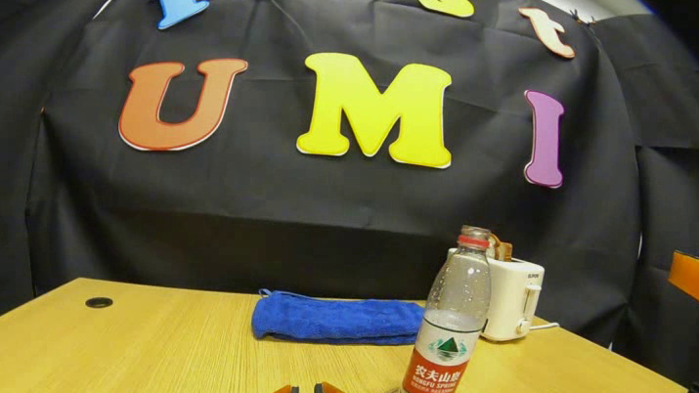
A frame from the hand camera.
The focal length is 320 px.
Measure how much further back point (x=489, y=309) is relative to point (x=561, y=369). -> The gap is 0.126 meters.
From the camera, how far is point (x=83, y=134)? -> About 0.556 meters.
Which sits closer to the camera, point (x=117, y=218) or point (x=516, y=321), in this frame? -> I'd say point (x=516, y=321).
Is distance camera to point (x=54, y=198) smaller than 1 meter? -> yes
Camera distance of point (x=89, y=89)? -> About 0.574 meters from the camera.
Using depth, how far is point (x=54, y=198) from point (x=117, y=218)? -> That's roughly 0.240 meters.
